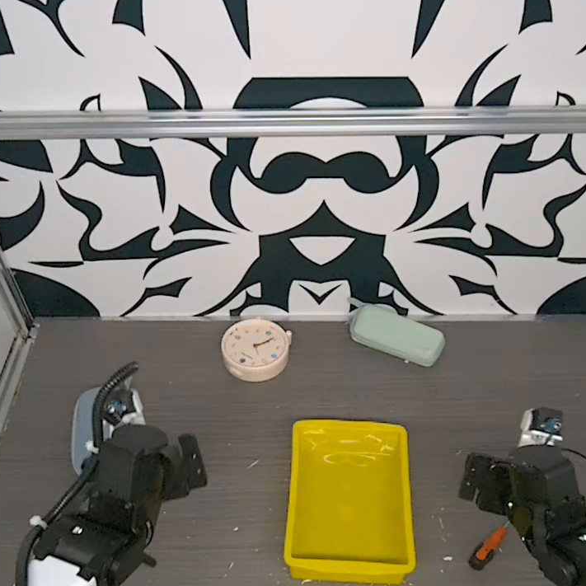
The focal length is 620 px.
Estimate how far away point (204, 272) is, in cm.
119.6
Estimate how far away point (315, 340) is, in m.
1.204
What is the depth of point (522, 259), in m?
1.176
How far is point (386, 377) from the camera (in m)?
1.167
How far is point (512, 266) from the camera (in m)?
1.193
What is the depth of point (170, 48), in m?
0.885
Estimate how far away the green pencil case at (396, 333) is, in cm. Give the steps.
Edges: (349, 314), (444, 352)
Physical size ≈ 19.9 cm
Apparent size = sqrt((444 - 349)^2 + (352 - 314)^2) = 102 px
Distance = focal length * physical size / apparent size = 620 * 19.9 / 102 = 121.0 cm
